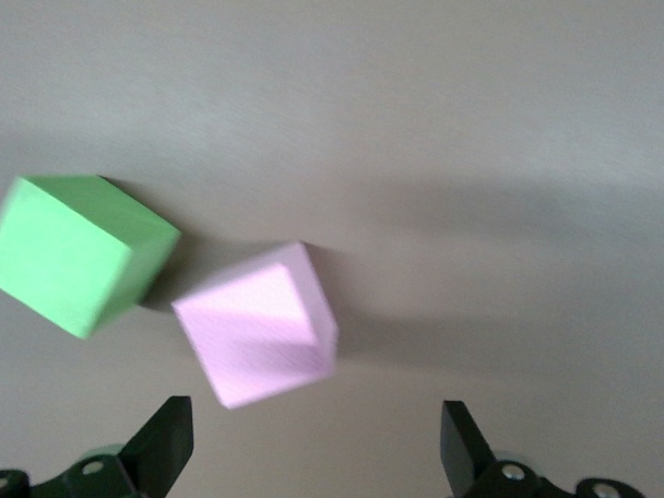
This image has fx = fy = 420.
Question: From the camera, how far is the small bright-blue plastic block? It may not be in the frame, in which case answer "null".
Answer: null

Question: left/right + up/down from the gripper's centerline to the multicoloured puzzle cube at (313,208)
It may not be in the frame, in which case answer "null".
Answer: null

